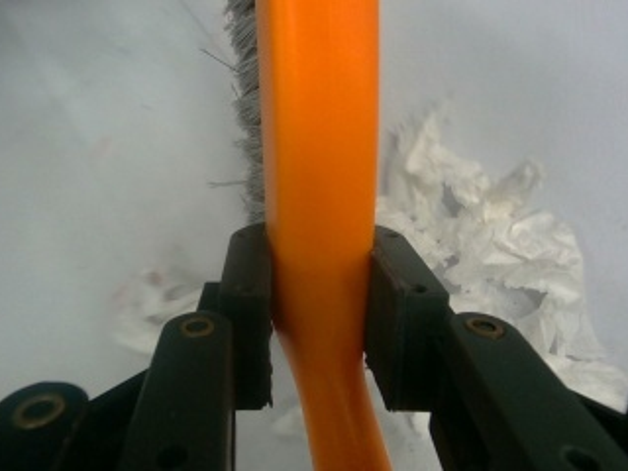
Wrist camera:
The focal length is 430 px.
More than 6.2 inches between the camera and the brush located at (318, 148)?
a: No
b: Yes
a
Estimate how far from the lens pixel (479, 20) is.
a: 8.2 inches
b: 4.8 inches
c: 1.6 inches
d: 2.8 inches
a
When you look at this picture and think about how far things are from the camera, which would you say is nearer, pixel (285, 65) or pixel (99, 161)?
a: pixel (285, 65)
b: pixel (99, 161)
a
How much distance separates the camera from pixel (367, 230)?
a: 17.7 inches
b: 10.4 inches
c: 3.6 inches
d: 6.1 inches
c
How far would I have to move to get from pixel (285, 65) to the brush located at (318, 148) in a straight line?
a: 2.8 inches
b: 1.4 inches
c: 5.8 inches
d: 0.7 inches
d
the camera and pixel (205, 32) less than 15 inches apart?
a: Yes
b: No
a
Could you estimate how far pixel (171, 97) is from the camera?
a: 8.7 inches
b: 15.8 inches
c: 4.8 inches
a
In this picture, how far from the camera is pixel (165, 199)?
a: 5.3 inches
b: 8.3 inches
b
